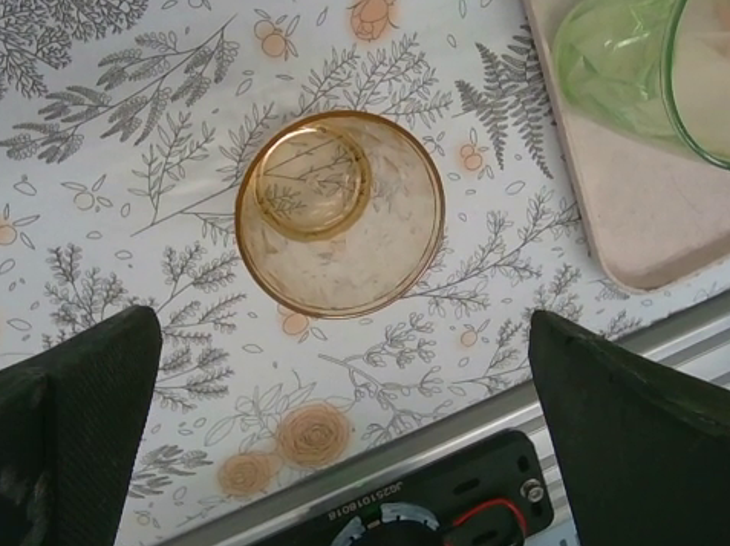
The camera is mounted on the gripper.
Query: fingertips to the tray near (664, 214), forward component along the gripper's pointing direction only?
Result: Depth-wise, along the approach, the tray near (664, 214) lies in front of the fingers by 139 mm.
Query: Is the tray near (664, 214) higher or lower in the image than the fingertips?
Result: In the image, the tray near (664, 214) appears higher than the fingertips.
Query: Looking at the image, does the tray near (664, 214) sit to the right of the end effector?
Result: yes
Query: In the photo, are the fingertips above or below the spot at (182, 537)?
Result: In the photo, the fingertips are above the spot at (182, 537).
